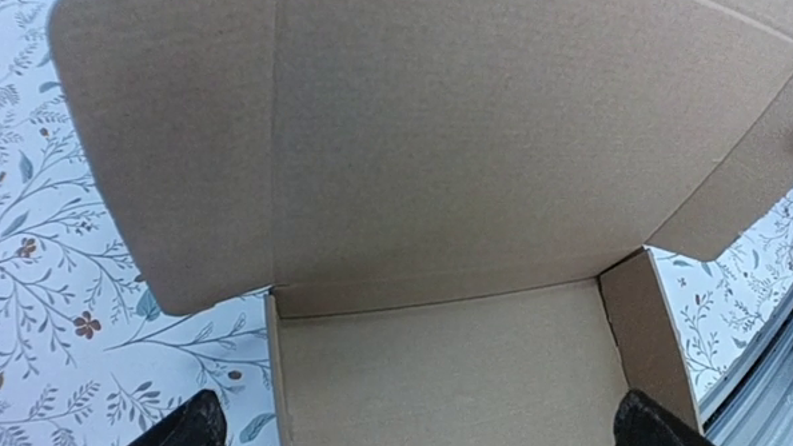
In the wrist camera image, does the box at (418, 106) need to be moved right or left to be at the flower-patterned table cover at (92, 363)? left
Look at the box at (418, 106). Is the flower-patterned table cover at (92, 363) farther from the camera than that, or closer? farther
Which vertical direction, in this photo, should the gripper move to close the distance between itself and the box at (418, 106)? up
in the photo, does the flower-patterned table cover at (92, 363) have to go down or up to get to the box at (418, 106)? up
